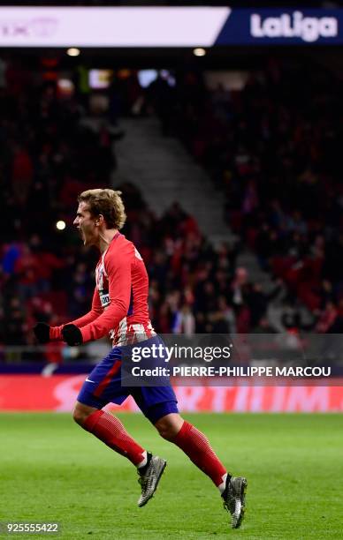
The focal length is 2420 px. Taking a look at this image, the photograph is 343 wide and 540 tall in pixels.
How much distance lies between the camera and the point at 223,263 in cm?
4809

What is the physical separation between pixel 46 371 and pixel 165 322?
3780mm

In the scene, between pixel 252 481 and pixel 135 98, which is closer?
pixel 252 481

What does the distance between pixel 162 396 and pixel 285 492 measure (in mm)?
4478

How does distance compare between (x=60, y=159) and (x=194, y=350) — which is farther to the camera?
(x=60, y=159)

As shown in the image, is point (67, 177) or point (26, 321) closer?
point (26, 321)

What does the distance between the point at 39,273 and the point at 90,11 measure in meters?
5.71

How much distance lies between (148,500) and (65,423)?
1727cm

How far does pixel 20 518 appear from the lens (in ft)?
54.5

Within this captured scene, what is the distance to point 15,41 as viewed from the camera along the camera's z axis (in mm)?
41156

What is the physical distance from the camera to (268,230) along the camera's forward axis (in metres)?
51.1

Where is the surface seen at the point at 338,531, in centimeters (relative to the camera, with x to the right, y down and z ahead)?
(107, 169, 1560)

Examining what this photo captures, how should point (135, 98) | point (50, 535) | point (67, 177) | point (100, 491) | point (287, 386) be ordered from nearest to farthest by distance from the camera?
point (50, 535)
point (100, 491)
point (287, 386)
point (67, 177)
point (135, 98)

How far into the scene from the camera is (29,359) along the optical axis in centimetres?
3956

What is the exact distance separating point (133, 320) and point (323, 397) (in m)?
22.4

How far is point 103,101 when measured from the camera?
2477 inches

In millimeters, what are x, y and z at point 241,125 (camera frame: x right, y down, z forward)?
(1646, -3384, 56656)

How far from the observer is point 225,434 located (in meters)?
31.4

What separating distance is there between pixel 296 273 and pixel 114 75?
12196mm

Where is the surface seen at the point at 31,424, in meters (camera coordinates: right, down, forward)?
(-2.02, 2.24, 34.94)

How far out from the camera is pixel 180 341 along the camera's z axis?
904 inches

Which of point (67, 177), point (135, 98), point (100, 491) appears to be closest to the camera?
point (100, 491)

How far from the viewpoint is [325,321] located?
44.6 metres
